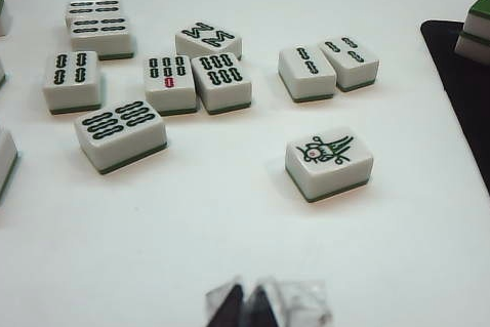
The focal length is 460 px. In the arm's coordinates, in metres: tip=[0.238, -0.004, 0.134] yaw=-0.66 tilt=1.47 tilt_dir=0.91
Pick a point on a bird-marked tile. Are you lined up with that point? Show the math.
Bird-marked tile: pixel (330, 163)
Spot straight below the gripper: below the image
Offset right in the image ≈ 0.032 m
Offset up in the image ≈ 0.146 m
Image right, in the arm's axes = (cos(yaw), sin(yaw)) = (cos(-0.66), sin(-0.66)) = (0.790, -0.613)
Image up, in the arm's axes = (-sin(yaw), cos(yaw)) = (0.613, 0.790)
Move = offset right · image right + offset up · image up = 0.032 · (0.790, -0.613) + 0.146 · (0.613, 0.790) = (0.115, 0.096) m
Target = tip + move = (0.238, -0.004) + (0.115, 0.096) = (0.353, 0.092) m
Distance to move = √(0.115² + 0.096²) = 0.150 m
Lined up (within 0.02 m)? 0.150 ≥ 0.02, so no
